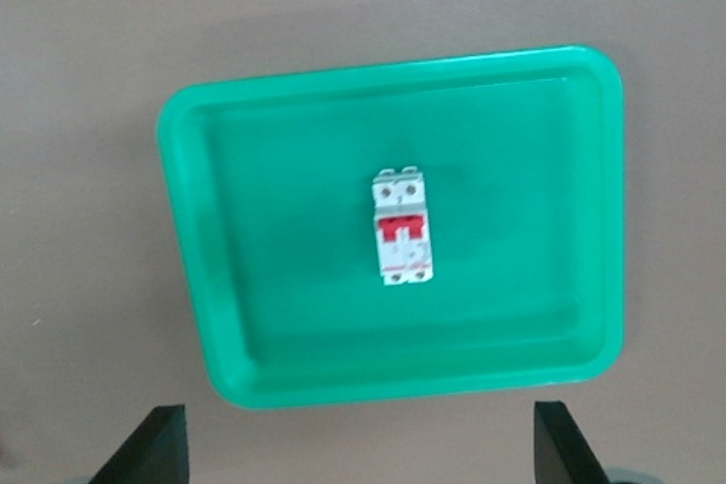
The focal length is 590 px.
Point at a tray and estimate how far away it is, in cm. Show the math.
Pixel: (512, 134)
Opposite edges: (182, 252), (621, 208)
Span in pixels = sqrt((621 - 182)**2 + (252 - 208)**2) = 441 px
True span ~ 33.4 cm
Distance = focal length * true span / span in pixels = 590 * 33.4 / 441 = 44.7 cm
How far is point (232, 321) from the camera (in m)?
0.483
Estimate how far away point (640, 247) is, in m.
0.469
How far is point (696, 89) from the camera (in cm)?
43.5
